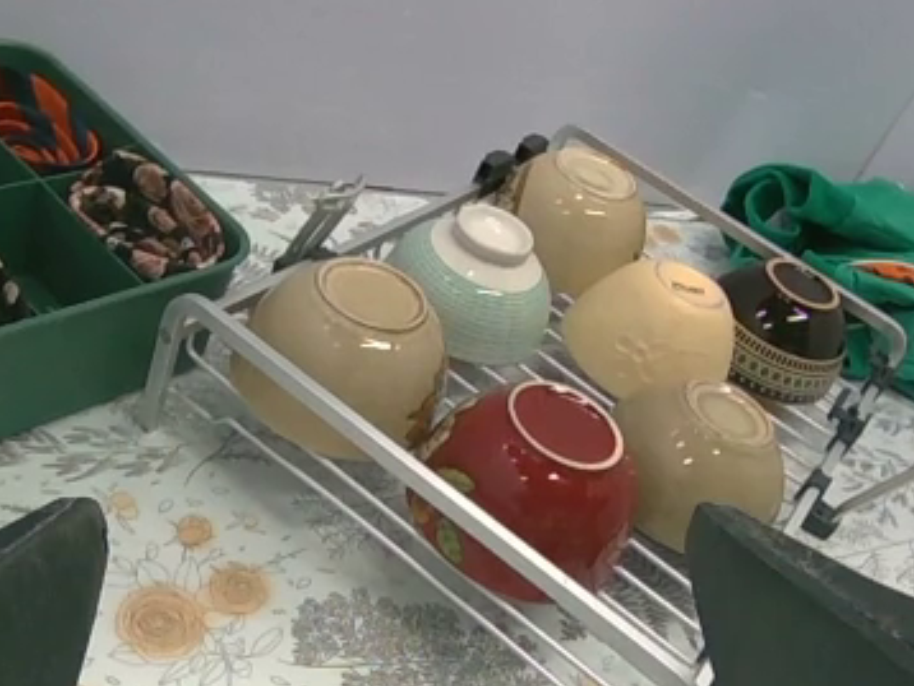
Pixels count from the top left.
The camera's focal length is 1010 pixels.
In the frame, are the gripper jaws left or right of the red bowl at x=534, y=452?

left

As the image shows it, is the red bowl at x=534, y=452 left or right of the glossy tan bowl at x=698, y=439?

left

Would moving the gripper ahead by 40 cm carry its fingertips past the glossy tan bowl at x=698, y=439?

yes

